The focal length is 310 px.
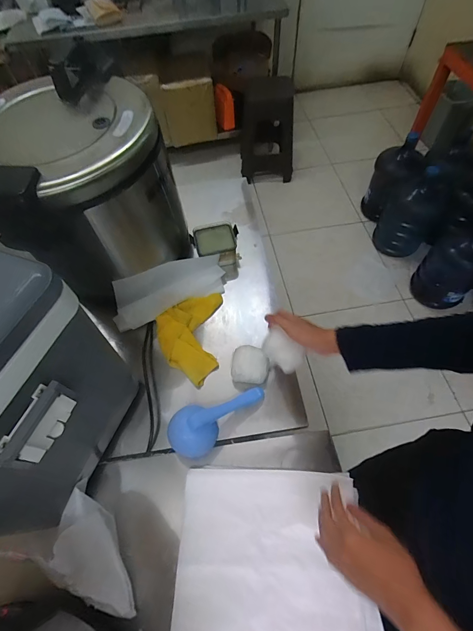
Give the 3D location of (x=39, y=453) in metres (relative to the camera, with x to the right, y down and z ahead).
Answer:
(-0.255, 0.178, 0.402)

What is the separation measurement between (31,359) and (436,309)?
1977 mm

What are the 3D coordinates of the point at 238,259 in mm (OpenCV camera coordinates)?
(6, -158, 883)

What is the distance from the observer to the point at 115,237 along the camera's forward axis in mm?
716

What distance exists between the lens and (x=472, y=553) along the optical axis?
0.398 m

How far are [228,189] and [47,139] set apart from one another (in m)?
0.584

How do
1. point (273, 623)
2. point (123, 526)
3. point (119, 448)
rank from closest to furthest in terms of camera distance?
point (273, 623) → point (123, 526) → point (119, 448)

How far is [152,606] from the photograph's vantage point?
1.714ft

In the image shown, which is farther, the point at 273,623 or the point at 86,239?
the point at 86,239

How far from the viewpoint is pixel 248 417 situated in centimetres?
65.3

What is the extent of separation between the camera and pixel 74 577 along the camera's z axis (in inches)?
19.31

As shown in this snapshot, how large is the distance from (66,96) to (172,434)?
0.719 meters

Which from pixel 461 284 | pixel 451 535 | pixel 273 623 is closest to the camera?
pixel 451 535

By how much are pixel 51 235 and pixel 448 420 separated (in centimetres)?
176.6

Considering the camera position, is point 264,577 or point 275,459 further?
point 275,459

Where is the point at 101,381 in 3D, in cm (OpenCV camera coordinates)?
(-23.6, 11.4, 54.1)

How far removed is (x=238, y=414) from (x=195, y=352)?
0.562 ft

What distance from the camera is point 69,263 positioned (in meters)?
0.669

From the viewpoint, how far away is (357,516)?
42.2 centimetres

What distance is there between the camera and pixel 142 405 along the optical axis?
695 millimetres

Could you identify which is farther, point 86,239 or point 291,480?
point 86,239

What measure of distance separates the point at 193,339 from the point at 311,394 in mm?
982

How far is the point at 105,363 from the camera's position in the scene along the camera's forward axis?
546 mm
